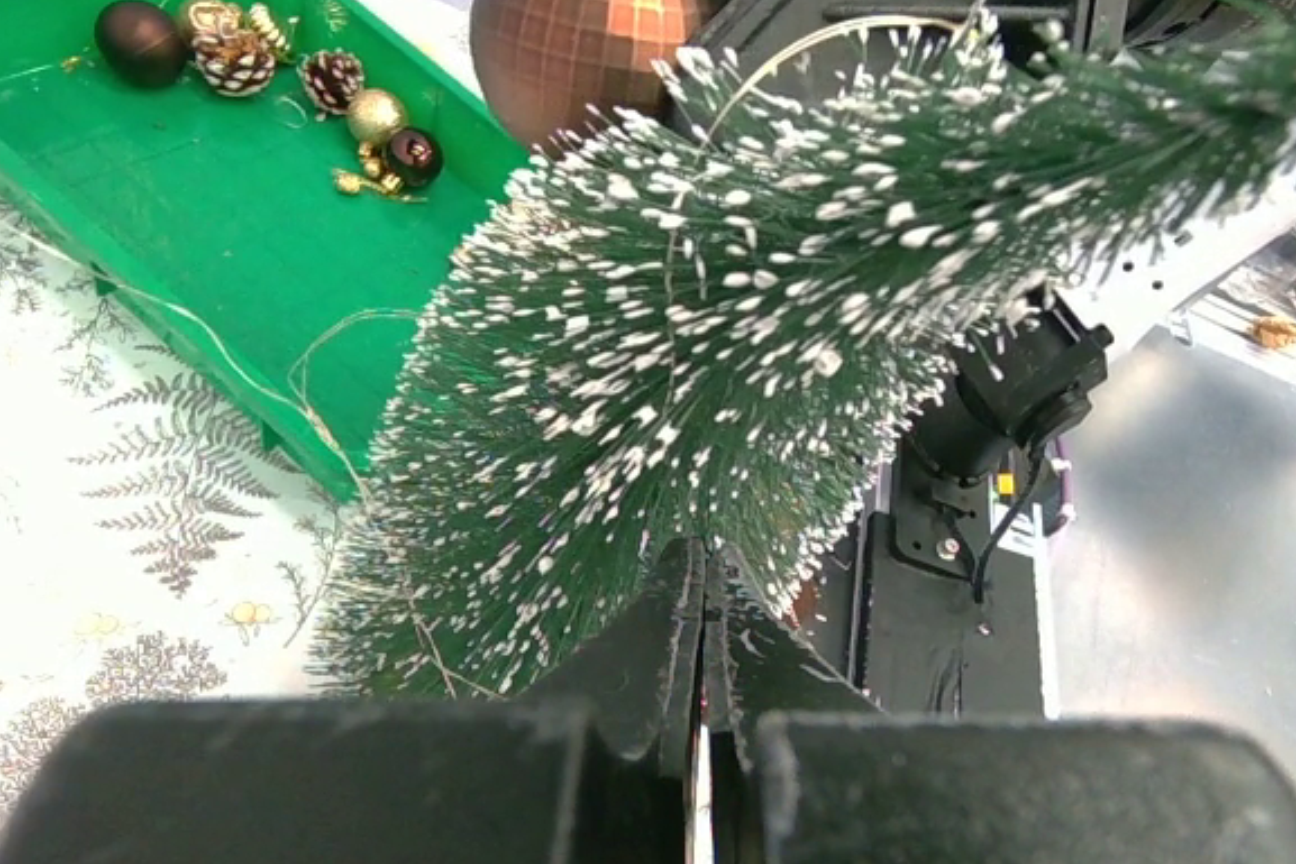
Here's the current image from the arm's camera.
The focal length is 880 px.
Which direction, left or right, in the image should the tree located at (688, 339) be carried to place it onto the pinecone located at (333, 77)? Left.
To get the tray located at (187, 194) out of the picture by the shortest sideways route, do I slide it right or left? Left.
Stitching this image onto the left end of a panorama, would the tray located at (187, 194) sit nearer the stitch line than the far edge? No.
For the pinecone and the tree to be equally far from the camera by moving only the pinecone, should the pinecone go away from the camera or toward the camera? Toward the camera.
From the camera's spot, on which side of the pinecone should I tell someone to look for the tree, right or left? Right.
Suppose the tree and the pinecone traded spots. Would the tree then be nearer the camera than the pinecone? No.
